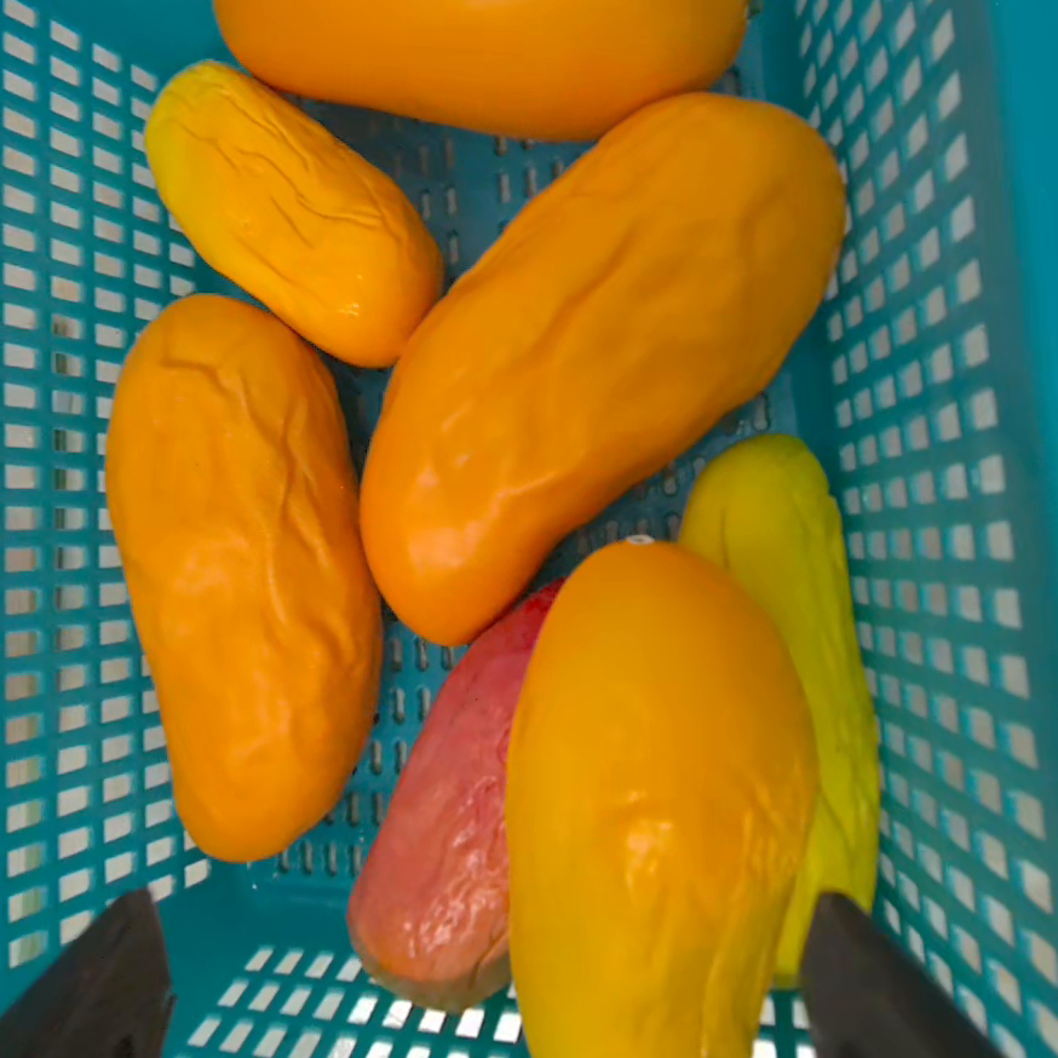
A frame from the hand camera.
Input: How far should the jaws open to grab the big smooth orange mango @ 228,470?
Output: 6.4 centimeters
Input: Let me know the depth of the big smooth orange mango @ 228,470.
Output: 21.2 centimeters
